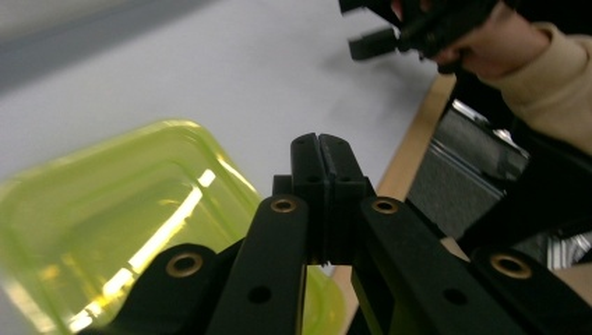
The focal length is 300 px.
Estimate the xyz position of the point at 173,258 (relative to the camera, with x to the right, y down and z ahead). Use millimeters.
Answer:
(-25, 19, 62)

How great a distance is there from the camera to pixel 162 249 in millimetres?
192

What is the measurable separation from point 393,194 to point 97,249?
24.6 centimetres

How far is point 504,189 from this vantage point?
1.288 metres

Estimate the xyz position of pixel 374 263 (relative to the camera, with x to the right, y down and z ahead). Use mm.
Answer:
(18, 21, 68)

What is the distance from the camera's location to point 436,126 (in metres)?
0.391

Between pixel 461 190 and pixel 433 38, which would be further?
pixel 461 190

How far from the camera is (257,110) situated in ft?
0.925

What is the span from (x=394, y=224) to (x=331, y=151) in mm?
38

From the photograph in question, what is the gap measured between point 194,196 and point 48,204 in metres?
0.086

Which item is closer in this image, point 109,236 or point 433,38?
point 109,236

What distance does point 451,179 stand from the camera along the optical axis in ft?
4.094

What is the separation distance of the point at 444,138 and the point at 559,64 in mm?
1198

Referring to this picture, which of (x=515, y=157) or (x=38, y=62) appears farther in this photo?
(x=515, y=157)

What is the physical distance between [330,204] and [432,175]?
49.67 inches

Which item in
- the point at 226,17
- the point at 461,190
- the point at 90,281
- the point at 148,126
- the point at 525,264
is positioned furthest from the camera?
the point at 461,190

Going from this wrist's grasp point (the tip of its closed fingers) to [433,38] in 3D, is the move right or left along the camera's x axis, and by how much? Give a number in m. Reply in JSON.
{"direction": "right", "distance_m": 0.108}

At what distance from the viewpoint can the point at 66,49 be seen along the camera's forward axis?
25.2 cm

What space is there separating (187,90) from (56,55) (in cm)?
10.5

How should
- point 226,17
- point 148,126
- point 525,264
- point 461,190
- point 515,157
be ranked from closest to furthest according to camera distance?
point 525,264 → point 148,126 → point 226,17 → point 461,190 → point 515,157

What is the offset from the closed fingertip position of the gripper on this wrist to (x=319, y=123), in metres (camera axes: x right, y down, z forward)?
(0.018, -0.039, 0.191)

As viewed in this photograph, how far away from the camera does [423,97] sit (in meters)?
0.383

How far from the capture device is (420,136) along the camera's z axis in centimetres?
35.9

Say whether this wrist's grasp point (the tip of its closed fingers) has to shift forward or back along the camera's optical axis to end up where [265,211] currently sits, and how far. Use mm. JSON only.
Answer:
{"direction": "back", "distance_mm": 32}

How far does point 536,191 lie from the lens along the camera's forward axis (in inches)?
15.52

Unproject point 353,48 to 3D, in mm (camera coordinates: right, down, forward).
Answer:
(51, -106, 268)

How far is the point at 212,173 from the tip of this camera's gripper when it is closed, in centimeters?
14.2
